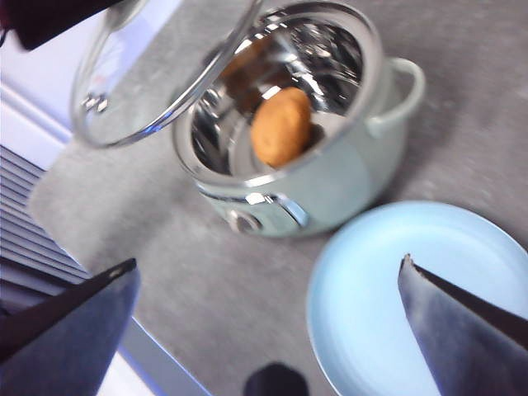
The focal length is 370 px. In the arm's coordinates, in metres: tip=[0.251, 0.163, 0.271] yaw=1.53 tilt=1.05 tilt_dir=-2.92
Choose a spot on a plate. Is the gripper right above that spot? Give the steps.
Plate: pixel (388, 289)
Where the gripper would land: (385, 385)
Error right in the image ≈ 0.018 m
Error up in the image ≈ 0.082 m
Image right, in the arm's axes = (cos(yaw), sin(yaw)) = (cos(1.53), sin(1.53)) = (0.041, 0.999)
Image up, in the arm's axes = (-sin(yaw), cos(yaw)) = (-0.999, 0.041)
Move = error right × image right + error up × image up = 0.018 × (0.041, 0.999) + 0.082 × (-0.999, 0.041) = (-0.081, 0.021) m
New position = tip + move = (0.251, 0.163) + (-0.081, 0.021) = (0.170, 0.184) m
Distance to move = √((-0.081)² + 0.021²) = 0.084 m
Lined up (within 0.02 m)? 0.084 ≥ 0.02, so no
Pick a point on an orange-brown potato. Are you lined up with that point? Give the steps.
Orange-brown potato: pixel (280, 125)
Where the gripper would land: (385, 385)
Error right in the image ≈ -0.053 m
Error up in the image ≈ 0.235 m
Image right, in the arm's axes = (cos(yaw), sin(yaw)) = (cos(1.53), sin(1.53)) = (0.041, 0.999)
Image up, in the arm's axes = (-sin(yaw), cos(yaw)) = (-0.999, 0.041)
Move = error right × image right + error up × image up = -0.053 × (0.041, 0.999) + 0.235 × (-0.999, 0.041) = (-0.237, -0.043) m
New position = tip + move = (0.251, 0.163) + (-0.237, -0.043) = (0.014, 0.120) m
Distance to move = √((-0.237)² + (-0.043)²) = 0.241 m
Lined up (within 0.02 m)? 0.241 ≥ 0.02, so no
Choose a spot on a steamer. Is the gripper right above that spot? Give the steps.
Steamer: pixel (330, 178)
Where the gripper would land: (385, 385)
Error right in the image ≈ -0.006 m
Error up in the image ≈ 0.153 m
Image right, in the arm's axes = (cos(yaw), sin(yaw)) = (cos(1.53), sin(1.53)) = (0.041, 0.999)
Image up, in the arm's axes = (-sin(yaw), cos(yaw)) = (-0.999, 0.041)
Move = error right × image right + error up × image up = -0.006 × (0.041, 0.999) + 0.153 × (-0.999, 0.041) = (-0.153, 0.000) m
New position = tip + move = (0.251, 0.163) + (-0.153, 0.000) = (0.098, 0.163) m
Distance to move = √((-0.153)² + 0.000²) = 0.153 m
Lined up (within 0.02 m)? 0.153 ≥ 0.02, so no
